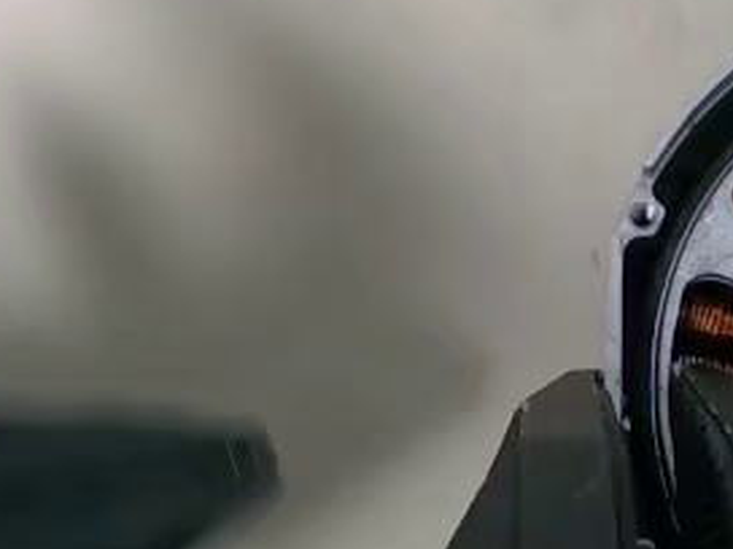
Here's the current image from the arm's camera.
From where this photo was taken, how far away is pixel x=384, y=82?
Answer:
16.2 centimetres
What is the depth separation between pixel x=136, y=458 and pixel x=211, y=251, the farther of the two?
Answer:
4.4 centimetres
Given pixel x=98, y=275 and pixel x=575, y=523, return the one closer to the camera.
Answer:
pixel x=575, y=523
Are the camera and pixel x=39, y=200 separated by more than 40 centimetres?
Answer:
no
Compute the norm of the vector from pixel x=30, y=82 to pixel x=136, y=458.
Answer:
8.5 centimetres
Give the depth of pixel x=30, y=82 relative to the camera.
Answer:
18.6 centimetres
